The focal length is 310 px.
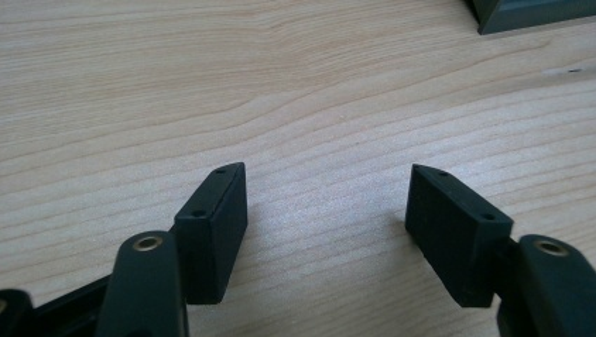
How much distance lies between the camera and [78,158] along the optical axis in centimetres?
12.1

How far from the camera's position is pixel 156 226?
4.22 inches

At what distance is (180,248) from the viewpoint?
0.067 m

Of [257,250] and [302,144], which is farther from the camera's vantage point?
[302,144]

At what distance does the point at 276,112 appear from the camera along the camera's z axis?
13.4cm

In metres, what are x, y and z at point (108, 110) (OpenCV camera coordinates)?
(-0.084, -0.026, 0.134)

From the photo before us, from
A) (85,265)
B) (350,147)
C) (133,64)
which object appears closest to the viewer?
(85,265)

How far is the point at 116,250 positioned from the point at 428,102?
138 mm

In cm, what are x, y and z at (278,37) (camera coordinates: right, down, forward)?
(-1.0, -6.9, 16.1)

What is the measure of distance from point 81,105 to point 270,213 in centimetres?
10.1

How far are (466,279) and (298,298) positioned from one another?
4.9cm

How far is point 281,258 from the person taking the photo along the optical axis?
4.00 inches

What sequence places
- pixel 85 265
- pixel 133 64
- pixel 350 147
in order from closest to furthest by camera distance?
pixel 85 265, pixel 350 147, pixel 133 64

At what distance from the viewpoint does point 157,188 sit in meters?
0.115

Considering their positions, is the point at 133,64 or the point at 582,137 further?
the point at 133,64

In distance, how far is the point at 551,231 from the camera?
0.346 ft

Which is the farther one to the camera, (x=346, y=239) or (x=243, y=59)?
(x=243, y=59)

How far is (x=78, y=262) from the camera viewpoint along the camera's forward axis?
0.100m

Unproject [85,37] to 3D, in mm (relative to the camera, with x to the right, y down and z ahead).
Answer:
(-112, -69, 159)

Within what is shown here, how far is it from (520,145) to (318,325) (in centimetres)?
10.7

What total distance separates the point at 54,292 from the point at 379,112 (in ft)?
0.444

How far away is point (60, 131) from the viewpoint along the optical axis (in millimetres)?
128

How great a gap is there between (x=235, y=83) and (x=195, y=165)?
0.046 m
